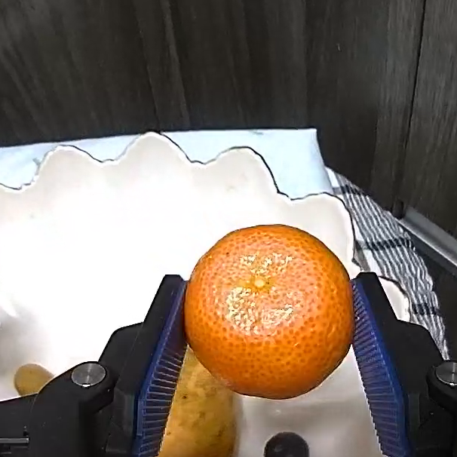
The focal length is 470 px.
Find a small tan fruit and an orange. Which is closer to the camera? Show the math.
Small tan fruit: at (196, 452), depth ~ 16.3 cm
Orange: at (268, 312), depth ~ 10.0 cm
Comparison: 10.0 < 16.3
Closer to the camera: orange
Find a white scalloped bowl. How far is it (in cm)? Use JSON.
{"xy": [45, 265], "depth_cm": 27.0}
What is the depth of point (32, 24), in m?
0.477
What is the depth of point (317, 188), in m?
0.312
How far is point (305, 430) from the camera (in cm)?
18.9
